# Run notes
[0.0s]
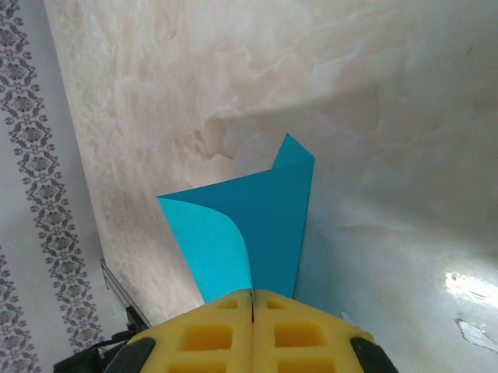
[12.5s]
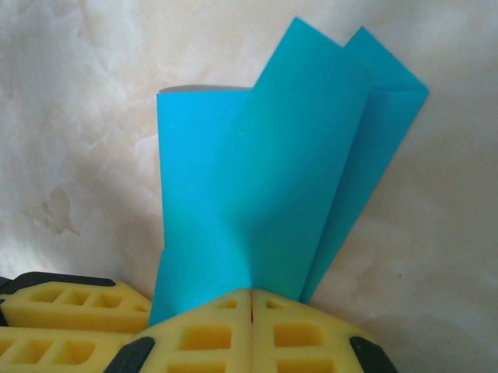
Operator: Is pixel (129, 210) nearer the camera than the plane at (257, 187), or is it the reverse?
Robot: The plane at (257, 187).
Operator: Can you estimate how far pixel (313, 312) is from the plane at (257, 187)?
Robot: 3.4 cm.
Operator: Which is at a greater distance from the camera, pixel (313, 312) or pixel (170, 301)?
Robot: Pixel (170, 301).
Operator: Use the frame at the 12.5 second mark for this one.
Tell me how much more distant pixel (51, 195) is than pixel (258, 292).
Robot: 8.7 cm.
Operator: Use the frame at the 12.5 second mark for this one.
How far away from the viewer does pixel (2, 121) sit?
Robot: 19.7 cm.
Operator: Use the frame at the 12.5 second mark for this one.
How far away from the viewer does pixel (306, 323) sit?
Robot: 7.1 cm.
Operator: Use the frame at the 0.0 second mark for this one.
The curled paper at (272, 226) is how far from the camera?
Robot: 12.1 cm.
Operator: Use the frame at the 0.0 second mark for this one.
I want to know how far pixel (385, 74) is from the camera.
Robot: 10.1 cm.
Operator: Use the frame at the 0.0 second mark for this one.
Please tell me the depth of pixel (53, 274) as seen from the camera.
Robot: 66.2 cm.
